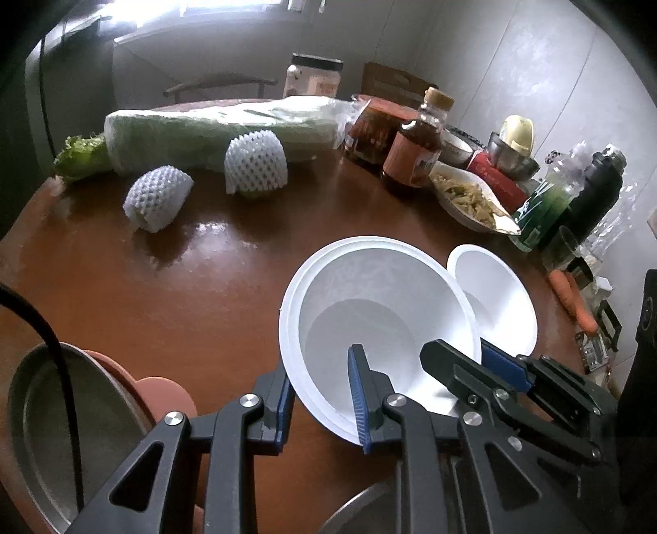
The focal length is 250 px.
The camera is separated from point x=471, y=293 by 0.218 m.
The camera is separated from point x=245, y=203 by 0.236 m.
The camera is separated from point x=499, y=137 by 0.314 m.
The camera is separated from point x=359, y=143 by 0.313 m.
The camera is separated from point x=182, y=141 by 0.196 m.
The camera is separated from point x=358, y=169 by 0.326 m.
